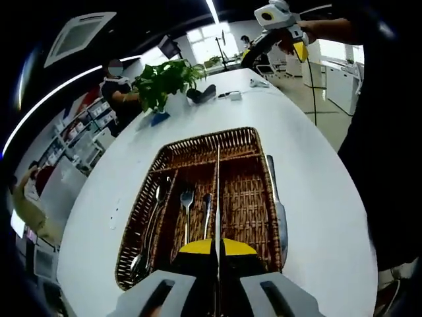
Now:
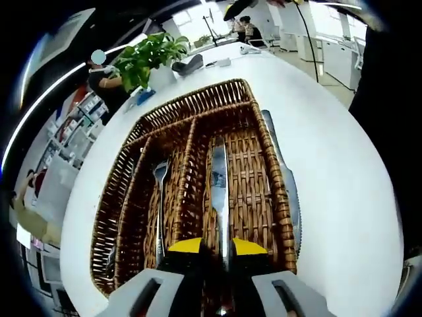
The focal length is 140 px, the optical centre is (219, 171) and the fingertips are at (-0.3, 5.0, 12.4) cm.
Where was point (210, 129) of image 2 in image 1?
[226, 168]
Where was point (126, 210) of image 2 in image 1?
[161, 227]
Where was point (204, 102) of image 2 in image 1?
[221, 142]
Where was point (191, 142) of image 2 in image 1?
[215, 182]
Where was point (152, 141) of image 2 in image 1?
[179, 173]
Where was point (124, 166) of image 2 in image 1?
[149, 189]
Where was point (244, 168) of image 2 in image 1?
[251, 202]
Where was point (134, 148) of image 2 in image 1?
[158, 174]
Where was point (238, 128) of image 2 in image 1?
[248, 171]
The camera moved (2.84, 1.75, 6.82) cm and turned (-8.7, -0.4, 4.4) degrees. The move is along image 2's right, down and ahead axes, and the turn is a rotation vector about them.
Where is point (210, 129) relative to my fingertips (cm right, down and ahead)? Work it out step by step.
Same point in image 1: (226, 168)
Lens distortion: too large to triangulate
Depth ≈ 19.5 cm
Right of the camera ≈ -1.2 cm
Down from the camera ≈ -6.1 cm
From the fingertips = (right, down, depth) - fingertips = (-1.2, -6.1, 19.5) - (-0.3, 5.0, 12.4) = (-0.9, -11.1, 7.1) cm
Would the fingertips close on that exact spot? no
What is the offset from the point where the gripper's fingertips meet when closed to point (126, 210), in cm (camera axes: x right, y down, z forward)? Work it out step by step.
Same point in image 1: (161, 227)
Lens distortion: too large to triangulate
Depth ≈ 13.7 cm
Right of the camera ≈ -11.1 cm
Down from the camera ≈ 4.7 cm
From the fingertips = (right, down, depth) - fingertips = (-11.1, 4.7, 13.7) - (-0.3, 5.0, 12.4) = (-10.8, -0.3, 1.3) cm
Would the fingertips close on that exact spot? no
